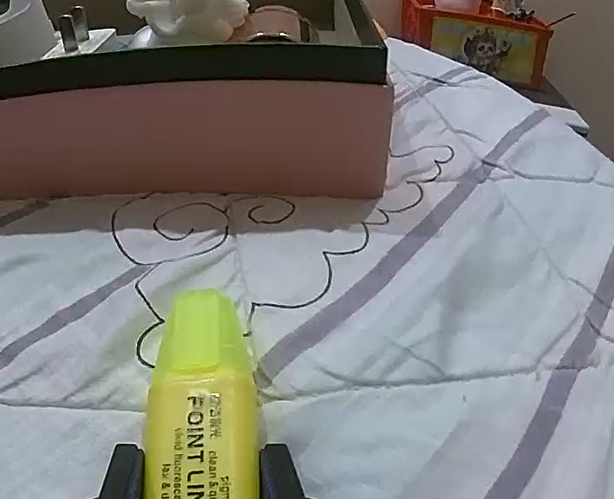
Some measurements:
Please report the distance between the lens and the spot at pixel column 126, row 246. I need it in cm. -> Around 17.5 cm
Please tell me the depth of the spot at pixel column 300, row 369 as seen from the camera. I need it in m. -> Around 0.138 m
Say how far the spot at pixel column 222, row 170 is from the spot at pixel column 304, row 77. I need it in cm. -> Around 4.7 cm
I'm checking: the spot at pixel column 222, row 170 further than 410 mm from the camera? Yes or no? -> No
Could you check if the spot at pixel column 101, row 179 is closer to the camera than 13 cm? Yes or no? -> No
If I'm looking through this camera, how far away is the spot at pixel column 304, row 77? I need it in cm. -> Around 17.5 cm
